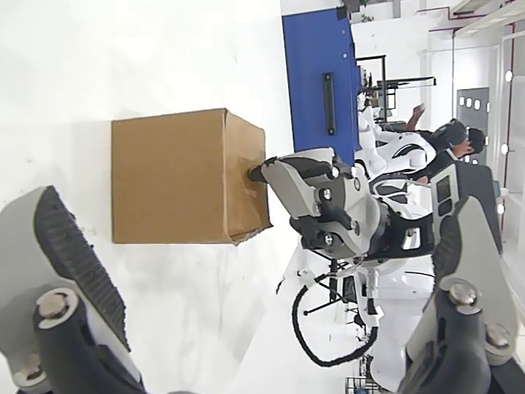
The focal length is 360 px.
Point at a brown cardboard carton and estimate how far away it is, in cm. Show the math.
Position in the image: (181, 186)
Endpoints: (112, 180), (246, 175)
Size in the image = sqrt((246 - 112)**2 + (180 - 175)**2) = 134 px
Physical size ~ 8.6 cm
Distance = focal length * physical size / size in the image = 360 * 8.6 / 134 = 23.1 cm
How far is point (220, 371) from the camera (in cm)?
38.2
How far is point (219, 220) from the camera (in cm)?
21.7
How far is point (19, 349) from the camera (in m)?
0.07
